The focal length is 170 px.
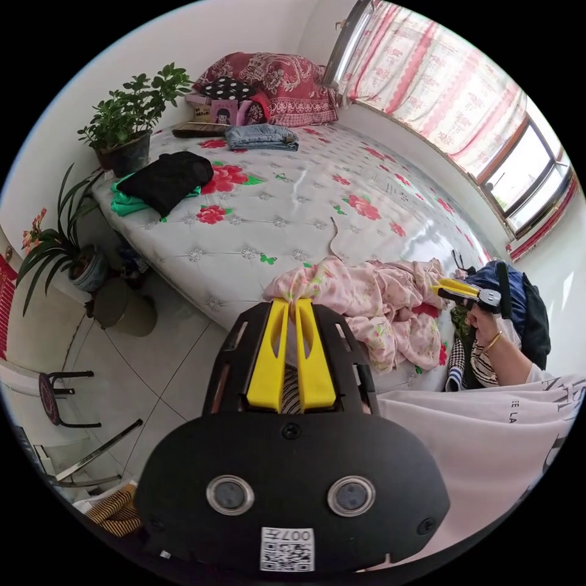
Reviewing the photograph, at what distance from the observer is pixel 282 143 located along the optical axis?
628 millimetres

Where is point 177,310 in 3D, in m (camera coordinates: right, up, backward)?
(-0.830, -0.090, -1.052)

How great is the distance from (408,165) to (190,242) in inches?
79.71

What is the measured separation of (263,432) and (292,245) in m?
0.410

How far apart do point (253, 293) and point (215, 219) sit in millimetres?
238

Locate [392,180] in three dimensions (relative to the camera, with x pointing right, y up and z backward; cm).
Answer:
(63.5, 75.8, -84.9)

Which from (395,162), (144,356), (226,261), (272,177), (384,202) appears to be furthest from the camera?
(395,162)

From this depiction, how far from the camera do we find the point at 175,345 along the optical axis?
96.1 centimetres

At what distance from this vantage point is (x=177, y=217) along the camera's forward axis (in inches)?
14.43

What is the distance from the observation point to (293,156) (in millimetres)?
643

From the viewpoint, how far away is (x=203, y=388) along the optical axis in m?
0.907

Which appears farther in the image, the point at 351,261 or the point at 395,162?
the point at 395,162

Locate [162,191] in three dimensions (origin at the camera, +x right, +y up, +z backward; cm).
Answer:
(-34.3, 27.2, -31.2)

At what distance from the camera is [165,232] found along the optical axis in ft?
1.122

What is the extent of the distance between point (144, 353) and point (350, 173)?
1.667 m

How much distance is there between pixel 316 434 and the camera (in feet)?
0.148

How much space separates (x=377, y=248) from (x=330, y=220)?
17.2cm

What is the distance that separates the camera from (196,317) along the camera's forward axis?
3.533 feet

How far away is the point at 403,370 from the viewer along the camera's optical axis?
344mm

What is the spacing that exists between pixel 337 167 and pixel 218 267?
78.1 cm

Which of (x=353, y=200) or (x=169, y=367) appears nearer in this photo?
(x=353, y=200)

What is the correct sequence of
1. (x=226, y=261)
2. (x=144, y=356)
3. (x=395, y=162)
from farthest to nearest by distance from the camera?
(x=395, y=162) > (x=144, y=356) > (x=226, y=261)

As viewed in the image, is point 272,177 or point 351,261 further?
point 272,177
